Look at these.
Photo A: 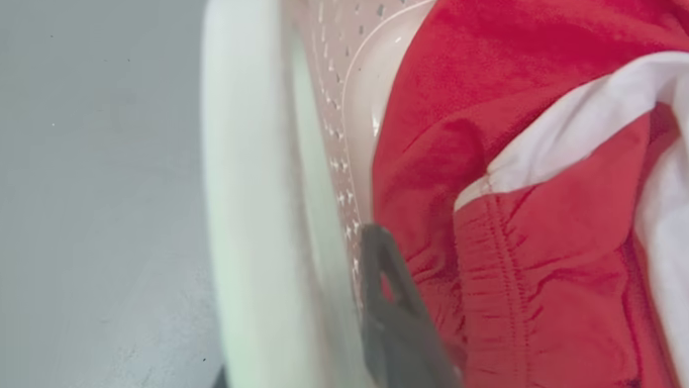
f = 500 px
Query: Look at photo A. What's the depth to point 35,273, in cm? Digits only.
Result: 33.7
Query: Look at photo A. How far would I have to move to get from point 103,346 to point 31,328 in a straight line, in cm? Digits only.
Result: 6.1
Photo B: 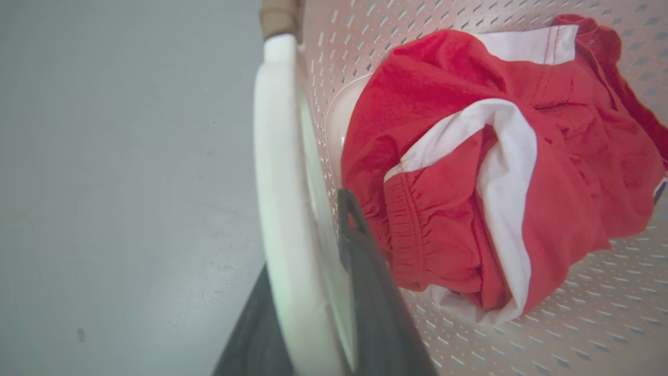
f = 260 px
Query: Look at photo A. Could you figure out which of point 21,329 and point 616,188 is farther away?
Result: point 21,329
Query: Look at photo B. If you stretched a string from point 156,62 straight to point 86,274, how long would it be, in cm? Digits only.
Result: 22.9
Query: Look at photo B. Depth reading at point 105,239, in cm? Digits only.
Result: 25.2
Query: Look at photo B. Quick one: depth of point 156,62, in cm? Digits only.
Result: 25.7
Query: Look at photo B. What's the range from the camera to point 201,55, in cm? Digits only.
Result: 25.7
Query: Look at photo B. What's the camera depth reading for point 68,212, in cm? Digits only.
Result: 25.5
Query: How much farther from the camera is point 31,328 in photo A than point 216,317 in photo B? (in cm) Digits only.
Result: 11.2
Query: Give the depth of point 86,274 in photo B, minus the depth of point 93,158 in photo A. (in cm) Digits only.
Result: -8.3
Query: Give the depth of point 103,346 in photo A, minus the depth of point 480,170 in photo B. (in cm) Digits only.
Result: 15.7
